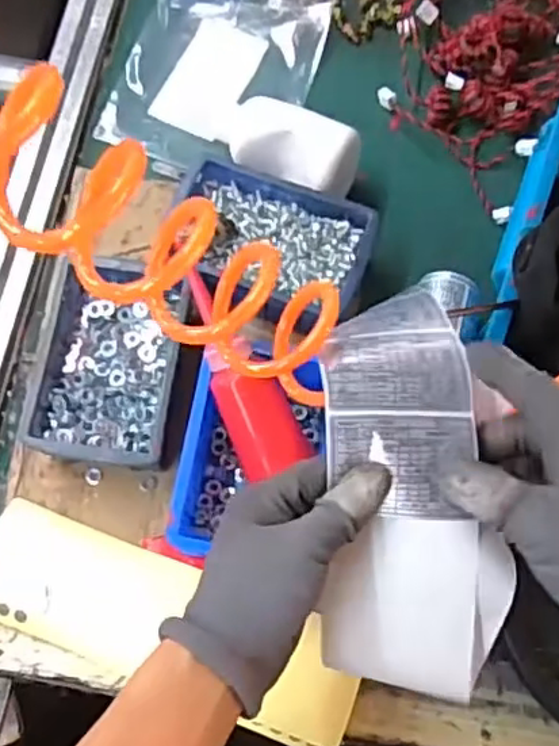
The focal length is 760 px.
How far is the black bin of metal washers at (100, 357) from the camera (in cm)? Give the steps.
Edge pixels: (136, 304), (96, 466)
True size ≈ 11.9 cm
Size in pixels = sqrt((136 - 96)^2 + (466 - 304)^2) = 167 px
Distance from the camera = focal length * true size / size in pixels = 760 * 11.9 / 167 = 54.2 cm
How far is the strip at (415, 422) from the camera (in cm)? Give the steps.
Edge pixels: (420, 286), (417, 694)
True size ≈ 21.0 cm
Size in pixels = sqrt((420 - 417)^2 + (694 - 286)^2) = 408 px
Distance from the camera = focal length * true size / size in pixels = 760 * 21.0 / 408 = 39.1 cm
